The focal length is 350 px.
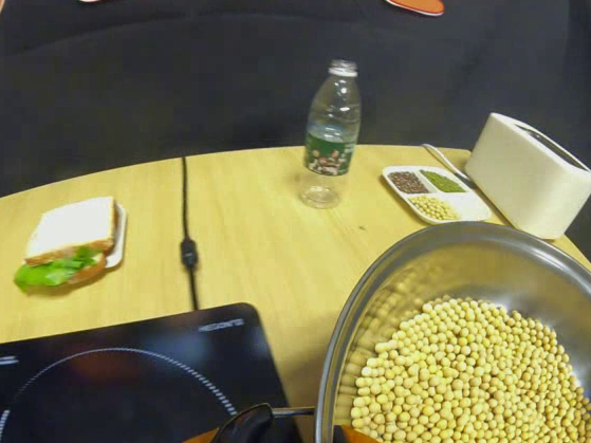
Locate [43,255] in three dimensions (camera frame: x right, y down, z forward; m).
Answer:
(-0.280, 0.028, 0.302)

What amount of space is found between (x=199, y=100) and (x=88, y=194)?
10.45 inches

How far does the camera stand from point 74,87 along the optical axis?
18.20 inches

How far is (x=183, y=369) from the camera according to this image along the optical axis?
216 mm

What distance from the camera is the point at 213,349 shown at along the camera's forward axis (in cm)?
23.3

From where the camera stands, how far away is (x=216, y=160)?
0.577 meters

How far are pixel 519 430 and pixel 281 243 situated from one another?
0.329 metres

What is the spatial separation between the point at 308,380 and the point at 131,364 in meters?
0.148

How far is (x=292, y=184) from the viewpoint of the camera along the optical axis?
517 millimetres

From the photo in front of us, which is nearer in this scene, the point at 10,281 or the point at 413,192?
the point at 10,281

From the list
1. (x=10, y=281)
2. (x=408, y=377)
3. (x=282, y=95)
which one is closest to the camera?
(x=408, y=377)

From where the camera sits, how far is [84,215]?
0.361 meters

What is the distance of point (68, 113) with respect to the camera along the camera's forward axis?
0.491 m

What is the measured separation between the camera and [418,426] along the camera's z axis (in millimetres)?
149

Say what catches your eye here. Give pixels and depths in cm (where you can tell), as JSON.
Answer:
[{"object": "water bottle", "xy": [330, 134]}, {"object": "steel pot", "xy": [465, 258], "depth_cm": 21.6}, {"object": "white toaster", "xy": [529, 173], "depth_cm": 43.1}, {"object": "black induction cooktop", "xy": [95, 390], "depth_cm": 19.1}, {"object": "sandwich", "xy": [69, 242], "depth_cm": 31.7}, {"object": "black cable", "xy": [186, 221]}]

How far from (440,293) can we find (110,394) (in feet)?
0.848

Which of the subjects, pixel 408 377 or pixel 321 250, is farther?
pixel 321 250

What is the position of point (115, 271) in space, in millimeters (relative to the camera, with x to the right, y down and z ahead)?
(-203, 56, 341)
